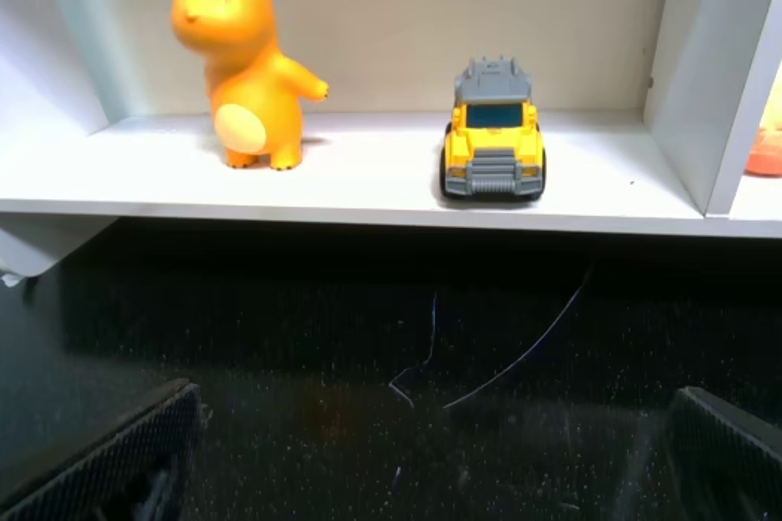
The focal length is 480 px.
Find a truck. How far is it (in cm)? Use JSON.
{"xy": [495, 133], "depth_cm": 27.1}
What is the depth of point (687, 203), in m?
0.283
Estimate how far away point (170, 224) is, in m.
0.504
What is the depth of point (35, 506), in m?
0.061
